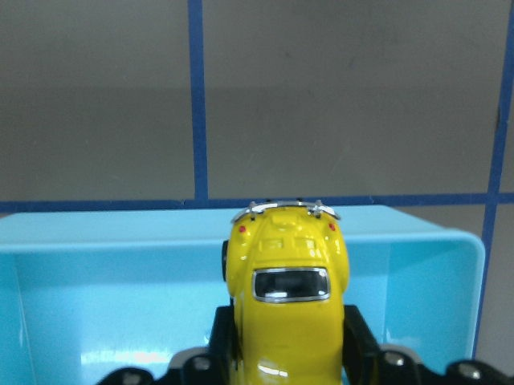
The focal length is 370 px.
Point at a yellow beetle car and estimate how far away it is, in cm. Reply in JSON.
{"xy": [286, 270], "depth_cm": 12.5}
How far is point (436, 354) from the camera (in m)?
0.253
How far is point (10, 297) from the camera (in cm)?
28.8
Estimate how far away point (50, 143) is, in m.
0.275
